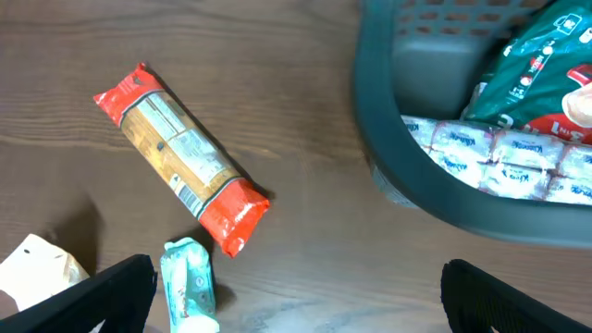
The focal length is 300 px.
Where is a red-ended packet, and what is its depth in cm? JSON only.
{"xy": [180, 158], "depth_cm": 39.1}
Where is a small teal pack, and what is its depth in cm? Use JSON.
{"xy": [190, 291], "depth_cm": 34.7}
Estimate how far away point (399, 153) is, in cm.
13.0
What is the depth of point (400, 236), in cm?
38.7
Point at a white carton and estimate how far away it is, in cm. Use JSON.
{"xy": [33, 268], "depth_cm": 36.8}
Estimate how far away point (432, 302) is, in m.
0.366
